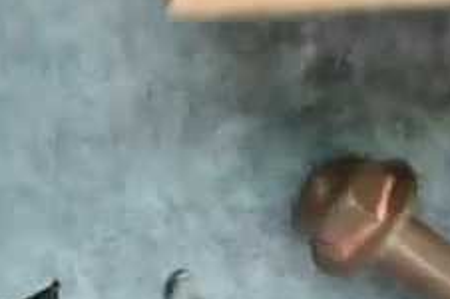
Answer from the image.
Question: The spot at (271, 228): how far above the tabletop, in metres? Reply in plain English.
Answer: Its height is 0.000 m.

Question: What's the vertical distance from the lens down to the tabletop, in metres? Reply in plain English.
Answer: It's 0.139 m up.

